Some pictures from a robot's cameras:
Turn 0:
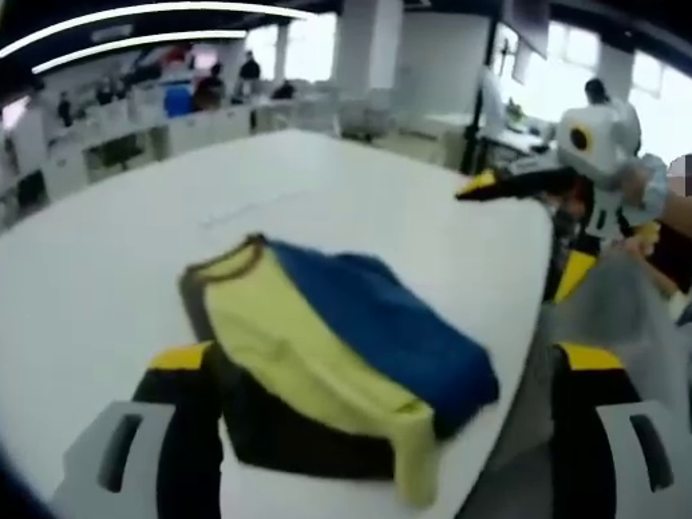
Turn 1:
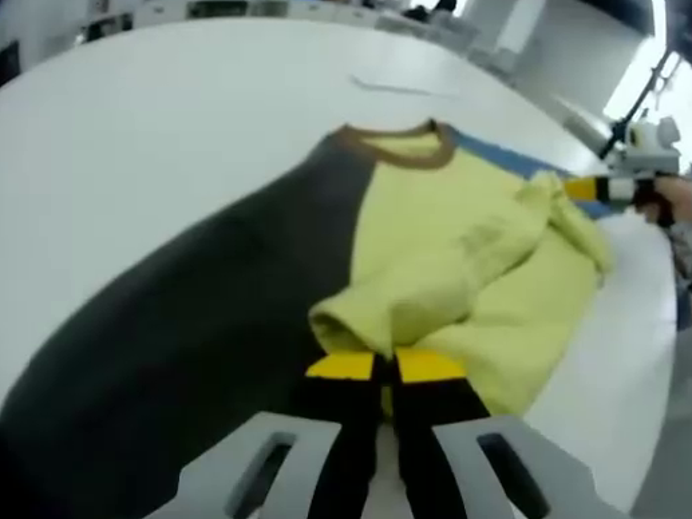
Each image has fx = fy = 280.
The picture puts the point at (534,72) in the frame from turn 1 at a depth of 3.15 m.
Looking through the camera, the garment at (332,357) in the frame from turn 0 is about 0.30 m away.
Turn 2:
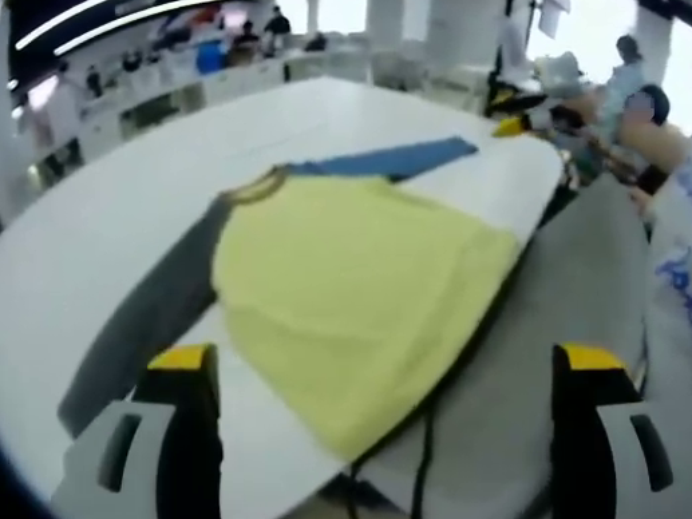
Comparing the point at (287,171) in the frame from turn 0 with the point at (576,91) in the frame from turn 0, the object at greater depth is the point at (576,91) in the frame from turn 0.
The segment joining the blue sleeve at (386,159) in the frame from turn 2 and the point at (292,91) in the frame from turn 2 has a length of 0.74 m.
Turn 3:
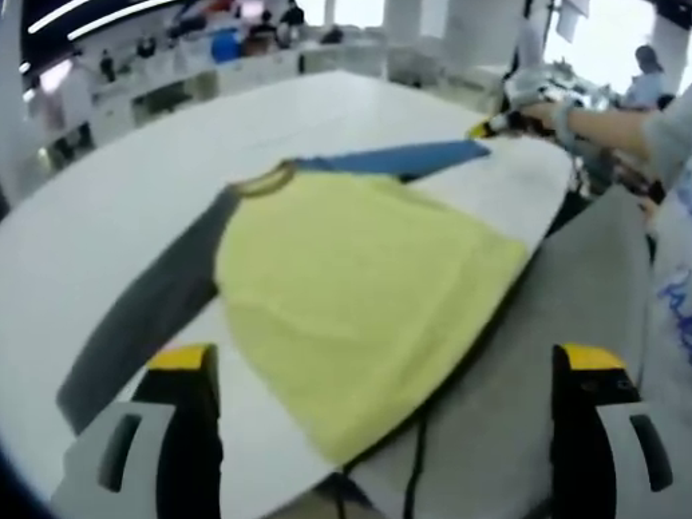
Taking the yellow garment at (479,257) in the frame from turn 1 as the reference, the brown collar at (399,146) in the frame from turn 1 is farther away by 0.08 m.
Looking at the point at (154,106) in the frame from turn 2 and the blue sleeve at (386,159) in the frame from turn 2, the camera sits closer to the blue sleeve at (386,159) in the frame from turn 2.
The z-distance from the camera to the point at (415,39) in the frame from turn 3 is 3.19 m.
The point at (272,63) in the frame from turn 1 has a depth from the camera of 0.34 m.
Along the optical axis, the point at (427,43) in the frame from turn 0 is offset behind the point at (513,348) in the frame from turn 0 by 3.51 m.
